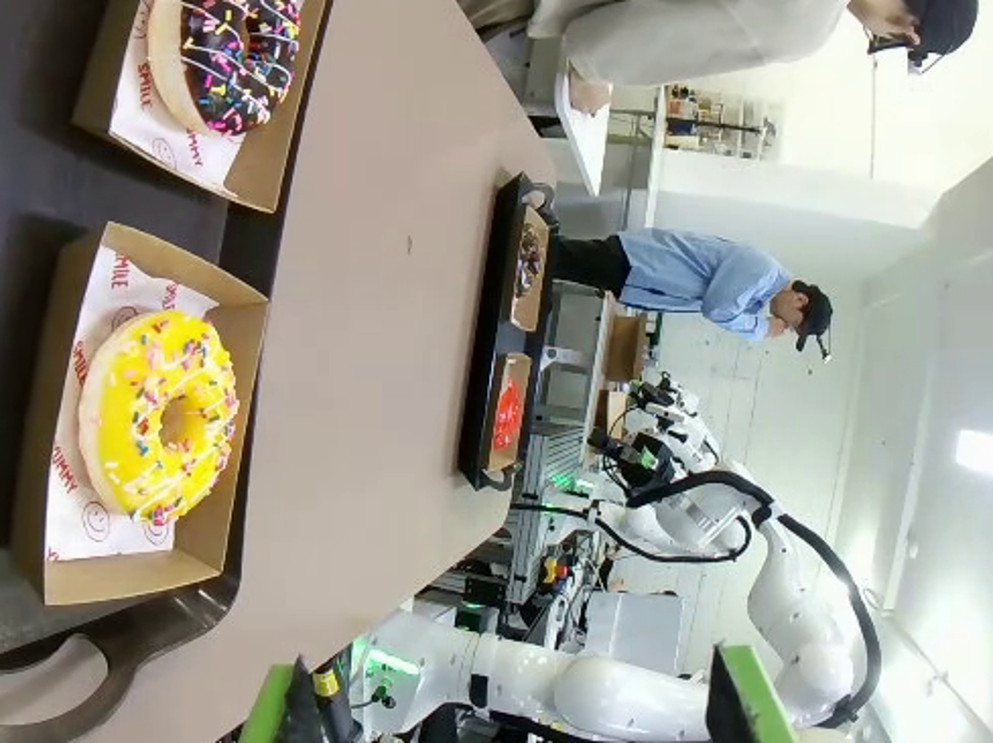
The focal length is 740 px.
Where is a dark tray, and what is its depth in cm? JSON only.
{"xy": [496, 338], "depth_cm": 86.6}
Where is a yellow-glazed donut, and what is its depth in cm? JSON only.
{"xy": [153, 463], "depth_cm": 28.4}
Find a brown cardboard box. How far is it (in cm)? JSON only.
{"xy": [108, 577], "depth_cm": 28.3}
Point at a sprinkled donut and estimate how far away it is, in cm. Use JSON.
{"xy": [226, 17], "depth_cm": 25.7}
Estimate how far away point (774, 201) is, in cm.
425.4
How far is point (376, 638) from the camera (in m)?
1.07
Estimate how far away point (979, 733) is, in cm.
258.6
